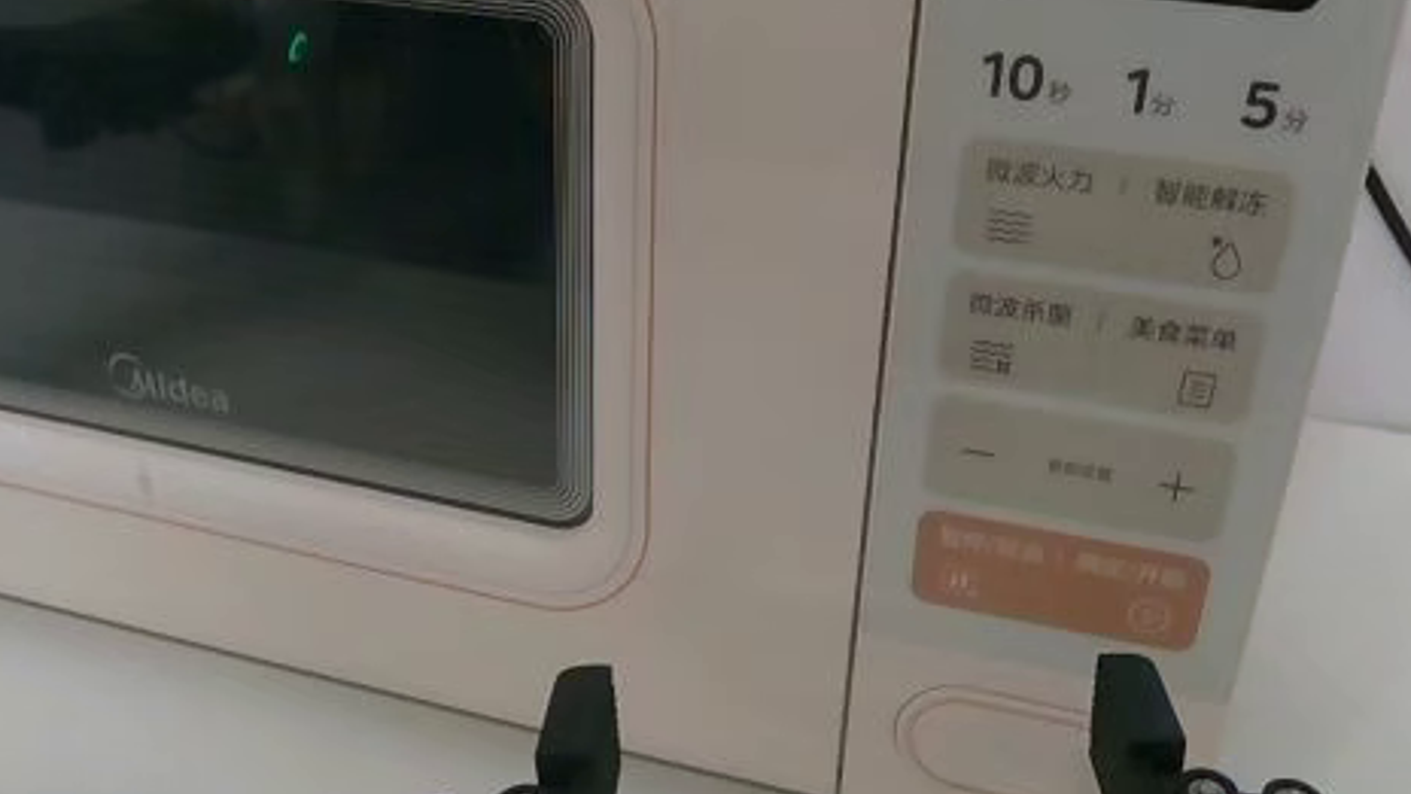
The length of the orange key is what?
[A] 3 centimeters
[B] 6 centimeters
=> B
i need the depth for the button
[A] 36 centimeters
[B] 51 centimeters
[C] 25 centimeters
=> C
